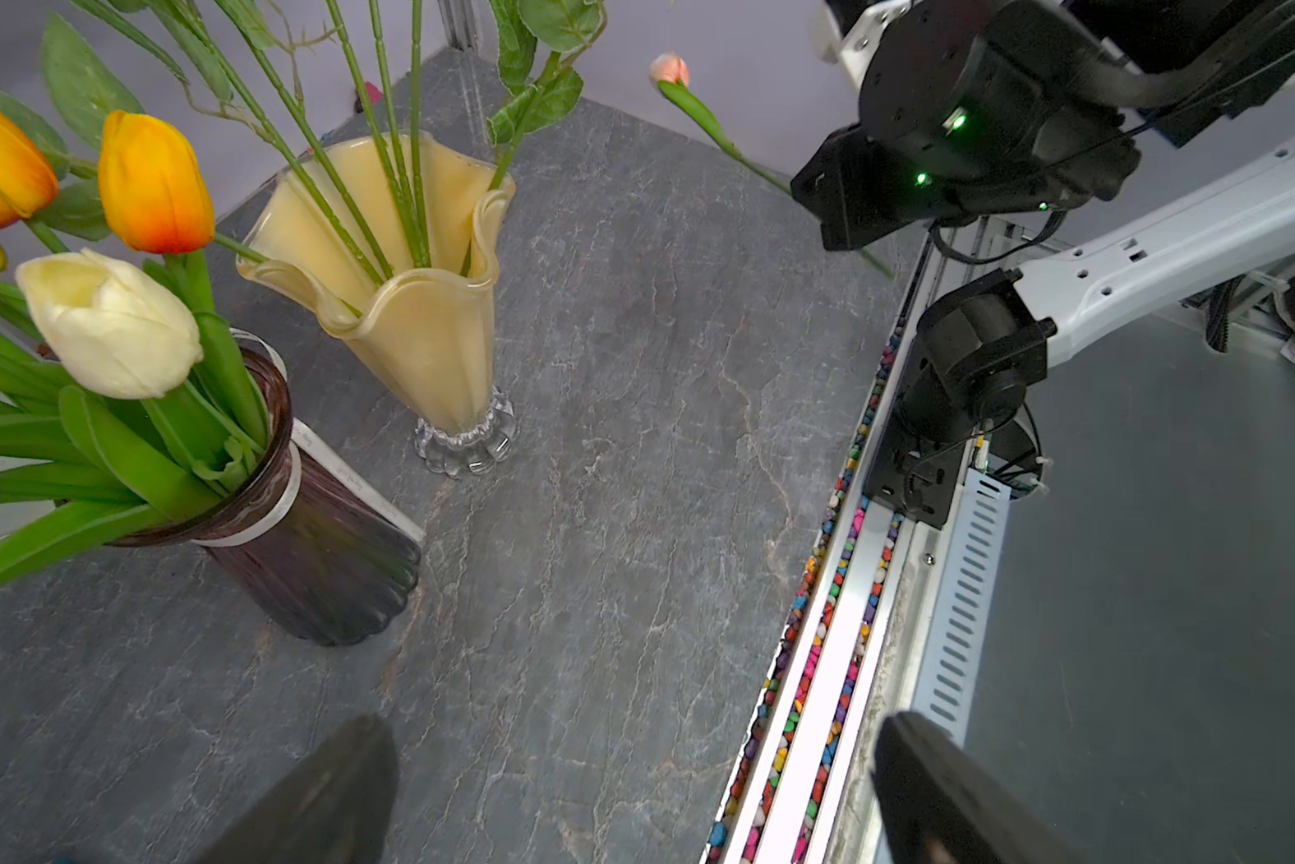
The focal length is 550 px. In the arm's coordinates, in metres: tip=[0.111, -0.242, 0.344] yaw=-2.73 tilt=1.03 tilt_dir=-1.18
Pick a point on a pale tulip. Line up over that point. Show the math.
Pale tulip: at (117, 326)
Spot straight below the gripper: (608, 785)
Gap right in the image ≈ -0.138 m
Gap up in the image ≈ 0.094 m
Image right, in the arm's axes = (cos(yaw), sin(yaw)) = (cos(-2.73), sin(-2.73)) = (-0.916, -0.400)
Image up, in the arm's axes = (-sin(yaw), cos(yaw)) = (0.400, -0.916)
Move = gap right × image right + gap up × image up = -0.138 × (-0.916, -0.400) + 0.094 × (0.400, -0.916) = (0.164, -0.031) m
New position = tip + move = (0.111, -0.242) + (0.164, -0.031) = (0.275, -0.273) m
Length of the move = √(0.164² + (-0.031)²) = 0.167 m
Lined up before moving (within 0.02 m)? 0.167 ≥ 0.02, so no
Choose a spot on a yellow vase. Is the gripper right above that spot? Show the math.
Yellow vase: at (418, 323)
Spot straight below the gripper: (608, 785)
Gap right in the image ≈ -0.110 m
Gap up in the image ≈ 0.201 m
Image right, in the arm's axes = (cos(yaw), sin(yaw)) = (cos(-2.73), sin(-2.73)) = (-0.916, -0.400)
Image up, in the arm's axes = (-sin(yaw), cos(yaw)) = (0.400, -0.916)
Move = gap right × image right + gap up × image up = -0.110 × (-0.916, -0.400) + 0.201 × (0.400, -0.916) = (0.181, -0.140) m
New position = tip + move = (0.111, -0.242) + (0.181, -0.140) = (0.292, -0.382) m
Length of the move = √(0.181² + (-0.140)²) = 0.229 m
Lined up (within 0.02 m)? 0.229 ≥ 0.02, so no
